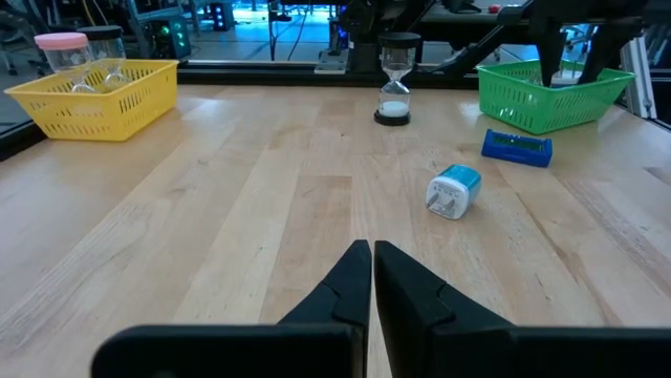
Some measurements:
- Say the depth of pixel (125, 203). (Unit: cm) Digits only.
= 27.5
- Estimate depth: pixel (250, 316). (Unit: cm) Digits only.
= 18.5
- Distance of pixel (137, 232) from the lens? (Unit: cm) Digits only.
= 24.4
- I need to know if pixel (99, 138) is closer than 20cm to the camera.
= No.
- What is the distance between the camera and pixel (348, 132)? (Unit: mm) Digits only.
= 393
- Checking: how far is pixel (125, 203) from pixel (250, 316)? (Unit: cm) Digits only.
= 16.5
